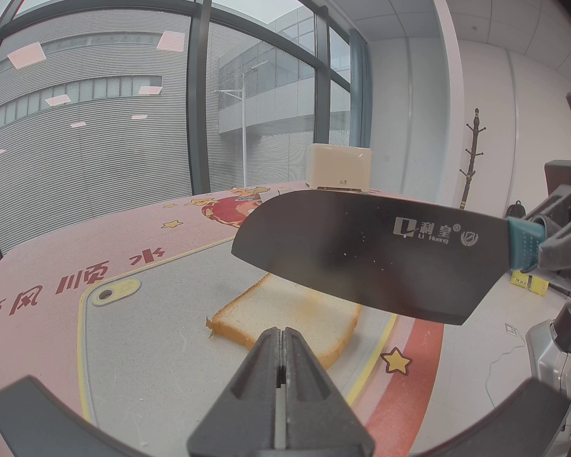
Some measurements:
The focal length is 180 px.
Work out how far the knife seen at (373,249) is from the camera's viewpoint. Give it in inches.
3.4
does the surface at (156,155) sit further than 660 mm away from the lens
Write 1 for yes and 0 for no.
1
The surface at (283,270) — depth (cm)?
11.4
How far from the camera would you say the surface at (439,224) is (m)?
0.068
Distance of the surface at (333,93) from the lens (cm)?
199.6
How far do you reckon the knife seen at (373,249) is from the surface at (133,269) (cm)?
21.5
